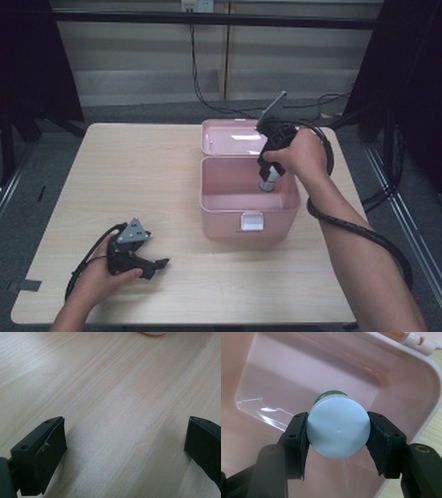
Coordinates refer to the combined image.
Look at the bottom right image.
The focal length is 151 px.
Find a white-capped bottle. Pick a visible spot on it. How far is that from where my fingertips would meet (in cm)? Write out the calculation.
Where the fingertips would meet: at (335, 423), depth ≈ 11.2 cm
White-capped bottle: at (338, 432), depth ≈ 9.1 cm
Ahead = object depth - fingertip depth = 9.1 - 11.2 = -2.1 cm
Right of the fingertips ≈ 0.0 cm
Down from the fingertips ≈ 0.4 cm
Total distance = sqrt(ahead^2 + right^2 + down^2) = sqrt((-2.1)^2 + 0.0^2 + 0.4^2) = 2.1 cm
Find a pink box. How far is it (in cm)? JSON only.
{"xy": [257, 406], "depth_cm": 24.5}
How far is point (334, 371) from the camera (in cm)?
22.2
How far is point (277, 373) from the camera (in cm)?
23.0
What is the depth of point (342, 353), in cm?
21.4
